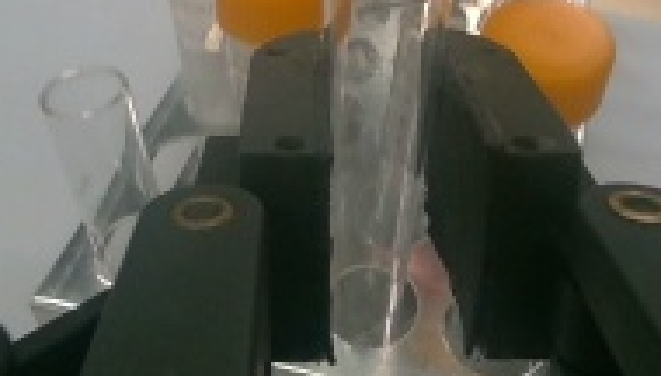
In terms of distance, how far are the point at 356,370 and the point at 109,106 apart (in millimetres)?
63

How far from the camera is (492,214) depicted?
0.078 metres

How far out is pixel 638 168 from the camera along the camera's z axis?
0.905ft

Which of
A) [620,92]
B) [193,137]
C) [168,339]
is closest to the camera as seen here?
[168,339]

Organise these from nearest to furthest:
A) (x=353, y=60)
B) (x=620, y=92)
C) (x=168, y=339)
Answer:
(x=168, y=339) → (x=353, y=60) → (x=620, y=92)

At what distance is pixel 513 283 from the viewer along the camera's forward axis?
82 millimetres

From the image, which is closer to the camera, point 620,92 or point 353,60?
point 353,60

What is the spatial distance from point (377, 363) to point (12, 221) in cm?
15.9

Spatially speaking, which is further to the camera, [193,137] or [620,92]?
[620,92]

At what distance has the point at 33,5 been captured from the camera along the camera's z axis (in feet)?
1.076

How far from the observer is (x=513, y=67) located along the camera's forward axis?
91 millimetres

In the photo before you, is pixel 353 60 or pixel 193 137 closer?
pixel 353 60

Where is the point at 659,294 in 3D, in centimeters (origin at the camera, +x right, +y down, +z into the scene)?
(2.7, 0.8, 6.3)

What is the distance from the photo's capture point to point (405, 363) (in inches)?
5.48

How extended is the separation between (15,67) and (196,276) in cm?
26.7

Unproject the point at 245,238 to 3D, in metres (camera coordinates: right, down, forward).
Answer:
(-0.008, 0.004, 0.070)

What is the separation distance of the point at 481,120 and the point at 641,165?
8.65 inches

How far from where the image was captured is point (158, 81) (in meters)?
0.296

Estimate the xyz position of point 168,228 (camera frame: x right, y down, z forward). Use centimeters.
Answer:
(-1.5, 0.4, 7.1)

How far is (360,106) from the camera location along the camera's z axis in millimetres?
89

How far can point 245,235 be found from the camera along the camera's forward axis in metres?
0.070

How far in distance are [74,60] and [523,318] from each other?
0.261m

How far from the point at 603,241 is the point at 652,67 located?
0.275 meters
